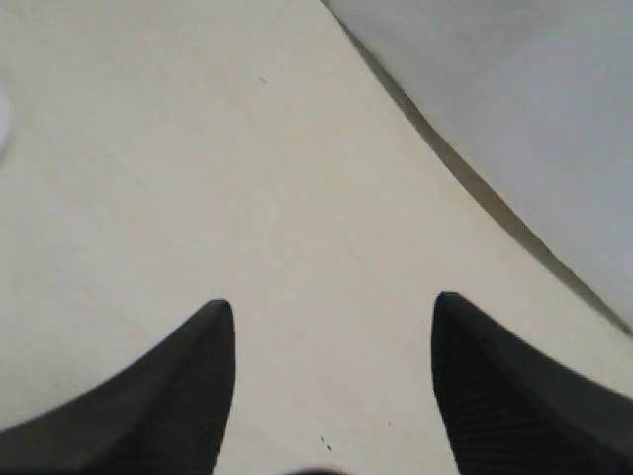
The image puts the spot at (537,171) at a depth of 38 centimetres.
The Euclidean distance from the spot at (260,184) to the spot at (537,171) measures 22 centimetres.
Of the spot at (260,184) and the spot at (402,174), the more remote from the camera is the spot at (402,174).
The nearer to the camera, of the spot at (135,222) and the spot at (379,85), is the spot at (135,222).
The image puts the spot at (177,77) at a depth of 30 centimetres.
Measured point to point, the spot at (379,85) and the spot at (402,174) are 8 centimetres apart.
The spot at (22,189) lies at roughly 23 centimetres from the camera.
